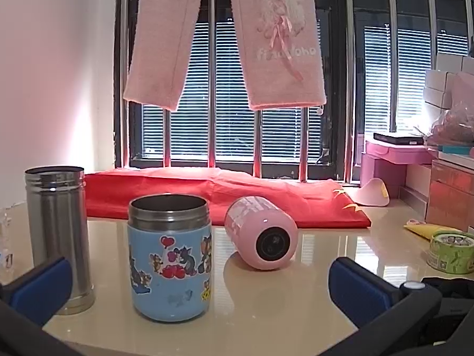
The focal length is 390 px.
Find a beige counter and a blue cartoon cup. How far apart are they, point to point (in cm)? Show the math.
Beige counter: pixel (280, 314), depth: about 37.8 cm
Blue cartoon cup: pixel (170, 257), depth: about 34.3 cm
Offset across the image: about 13.0 cm
Depth offset = 37.8 - 34.3 = 3.5 cm
Total distance = sqrt(offset across the image^2 + depth offset^2) = sqrt(13.0^2 + 3.5^2) = 13.5 cm
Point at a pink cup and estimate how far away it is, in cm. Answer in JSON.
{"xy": [262, 232], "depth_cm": 47.6}
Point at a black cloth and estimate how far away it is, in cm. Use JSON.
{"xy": [465, 287], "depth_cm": 34.4}
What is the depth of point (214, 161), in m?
1.115
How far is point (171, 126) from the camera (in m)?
1.167
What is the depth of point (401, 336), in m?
0.066
